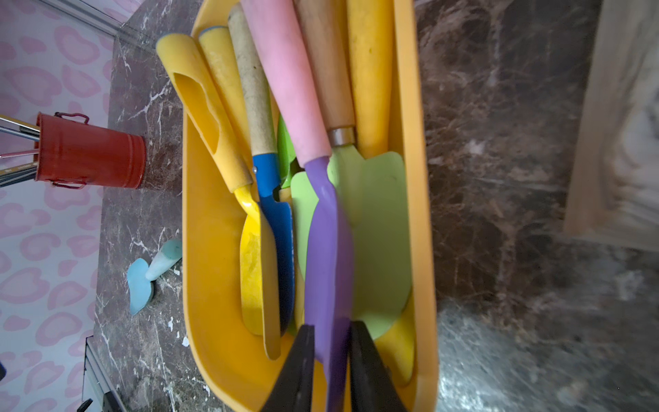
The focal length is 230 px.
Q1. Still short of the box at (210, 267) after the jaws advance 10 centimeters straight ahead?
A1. No

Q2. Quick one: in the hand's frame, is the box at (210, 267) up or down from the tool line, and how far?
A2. 2.7 centimeters down

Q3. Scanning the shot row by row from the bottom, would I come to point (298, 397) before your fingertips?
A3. Yes

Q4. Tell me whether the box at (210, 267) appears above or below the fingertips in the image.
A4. Above

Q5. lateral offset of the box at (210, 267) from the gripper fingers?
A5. 8.8 centimeters to the left

